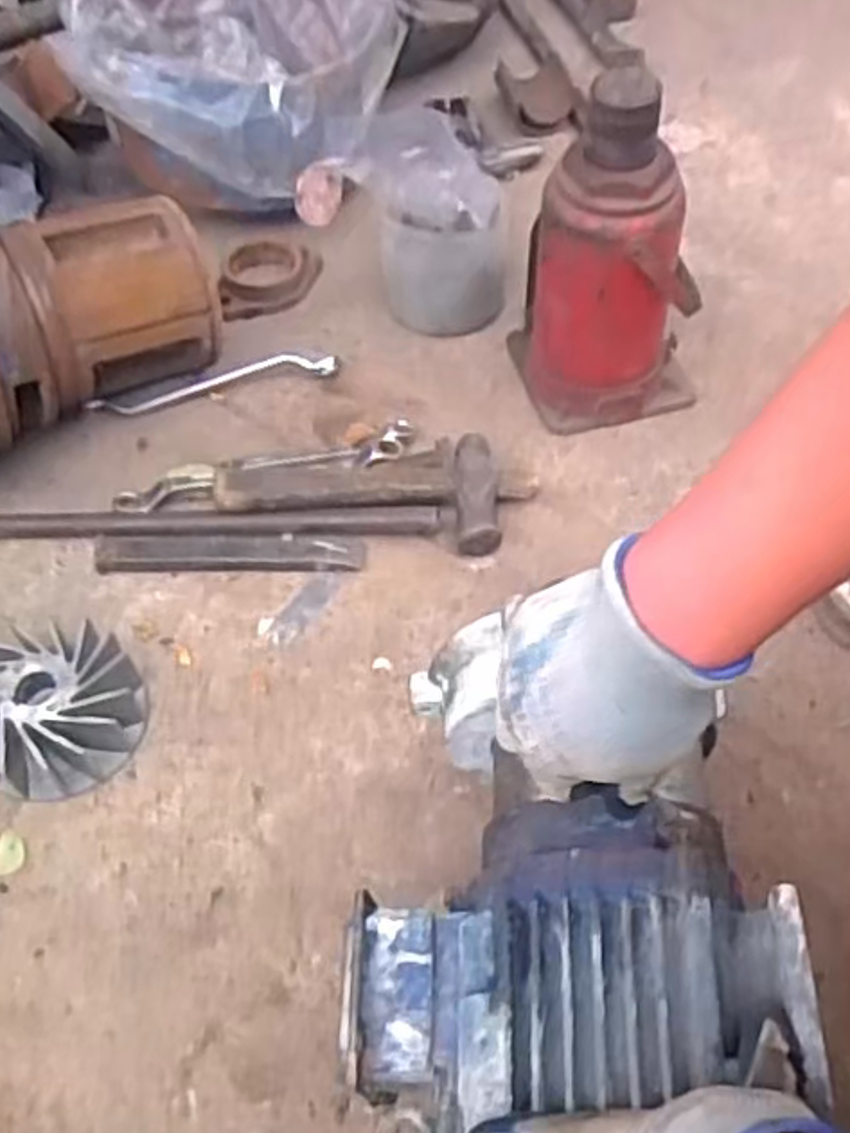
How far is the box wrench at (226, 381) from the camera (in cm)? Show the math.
Edges: (88, 409), (338, 360)
Actual size across the line of sight ≈ 23.7 cm
Size in the image = √((338 - 88)² + (409 - 360)²) = 255 px
Focal length ≈ 1060 px
Depth = focal length × actual size / size in the image = 1060 × 23.7 / 255 = 98.5 cm
